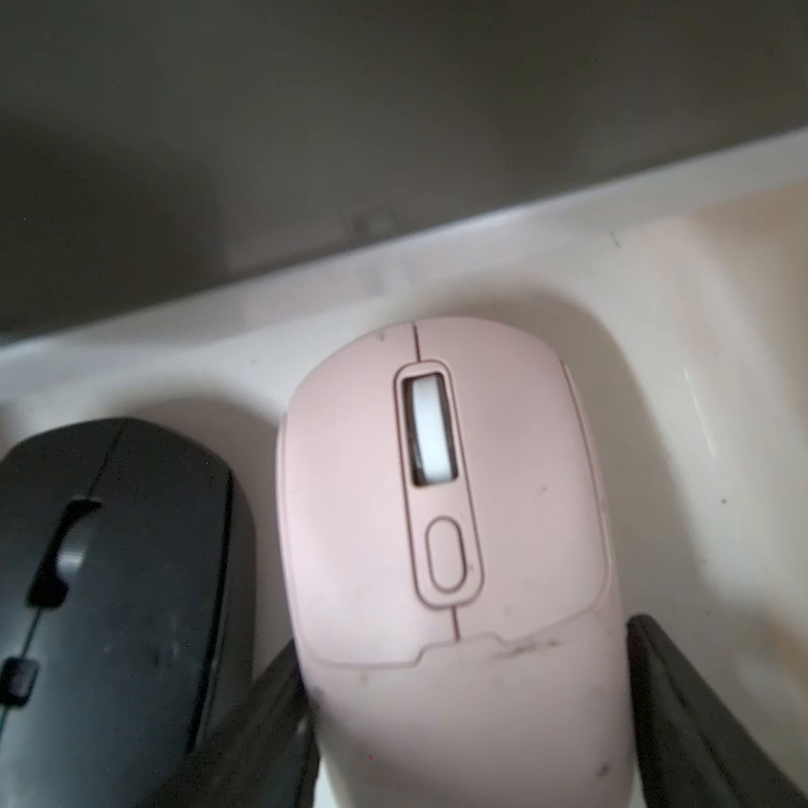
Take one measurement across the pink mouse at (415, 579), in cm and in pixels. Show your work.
Physical span ≈ 5.4 cm
Edge pixels: (289, 599), (611, 548)
Apparent span = √((611 − 289)² + (599 − 548)²) = 326 px
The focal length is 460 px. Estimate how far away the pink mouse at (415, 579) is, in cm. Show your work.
Distance from the camera = focal length × physical span ÷ apparent span = 460 × 5.4 ÷ 326 = 7.6 cm
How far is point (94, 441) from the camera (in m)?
0.088
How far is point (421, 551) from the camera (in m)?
0.072
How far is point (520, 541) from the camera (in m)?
0.074
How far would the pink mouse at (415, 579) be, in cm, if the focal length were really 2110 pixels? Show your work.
Distance from the camera = focal length × physical span ÷ apparent span = 2110 × 5.4 ÷ 326 = 35.0 cm
